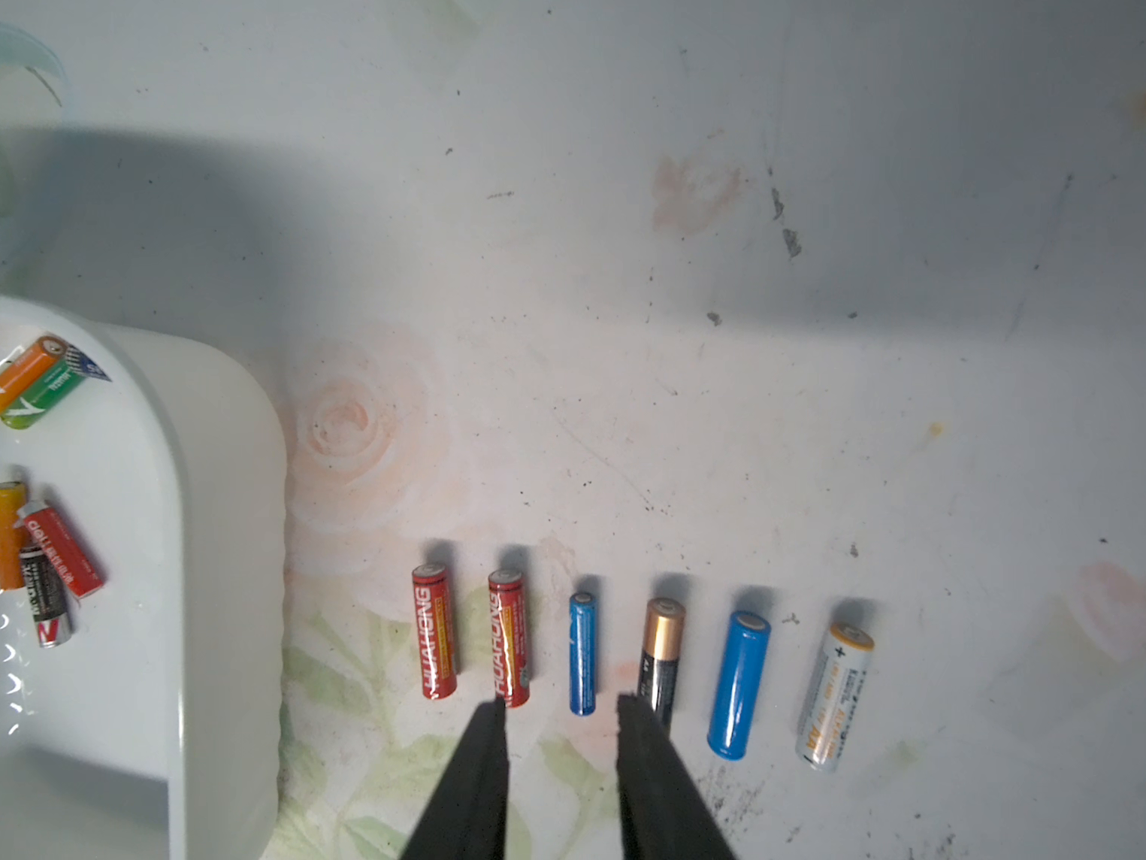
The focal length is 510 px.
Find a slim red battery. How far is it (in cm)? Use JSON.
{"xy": [430, 576], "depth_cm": 19.1}
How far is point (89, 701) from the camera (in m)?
0.23
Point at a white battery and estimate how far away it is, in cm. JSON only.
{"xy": [845, 654], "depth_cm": 17.4}
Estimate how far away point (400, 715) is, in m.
0.21
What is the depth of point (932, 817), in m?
0.19
